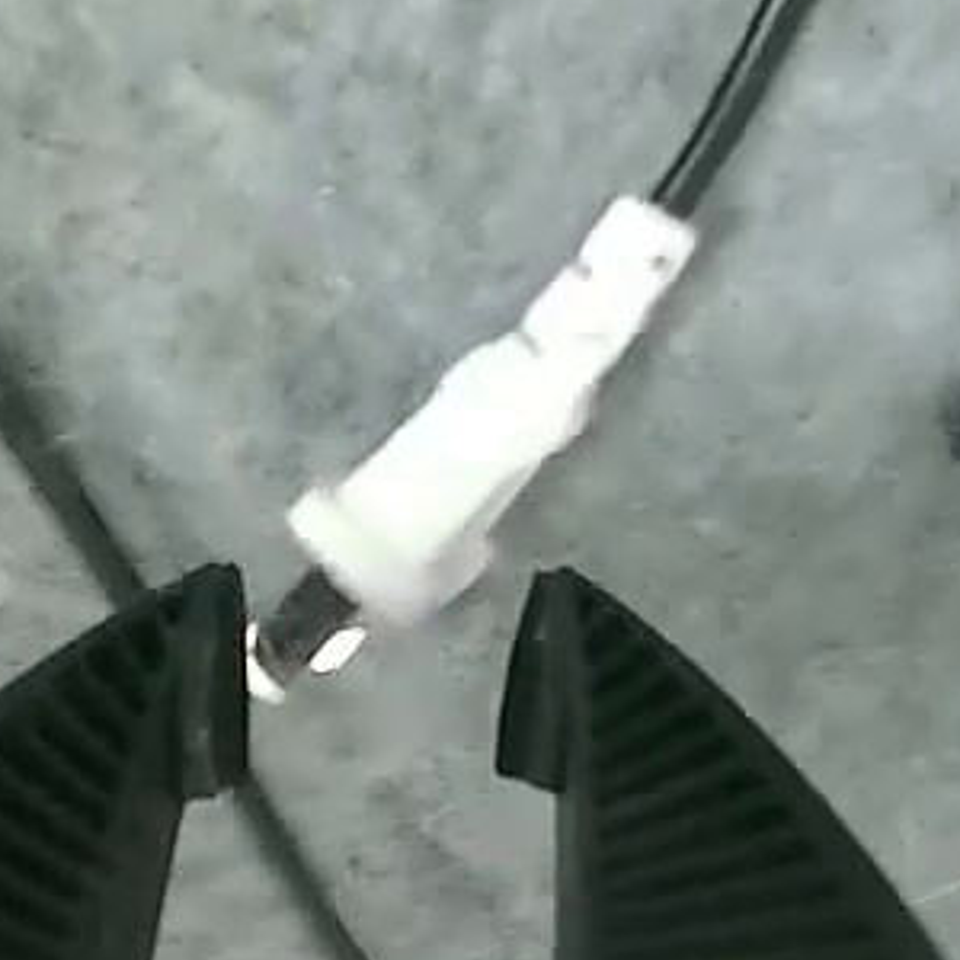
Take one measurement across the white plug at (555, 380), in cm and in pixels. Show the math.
Physical span ≈ 4.5 cm
Edge pixels: (338, 585), (693, 252)
Span in the image = √((693 − 338)² + (585 − 252)²) = 487 px
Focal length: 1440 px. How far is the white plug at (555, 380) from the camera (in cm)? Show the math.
Depth = focal length × physical span ÷ span in the image = 1440 × 4.5 ÷ 487 = 13.3 cm
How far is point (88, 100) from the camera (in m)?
0.127
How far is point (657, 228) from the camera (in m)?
0.125
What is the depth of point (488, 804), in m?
0.159
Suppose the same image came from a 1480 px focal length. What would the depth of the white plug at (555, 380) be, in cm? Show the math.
Depth = focal length × physical span ÷ span in the image = 1480 × 4.5 ÷ 487 = 13.7 cm
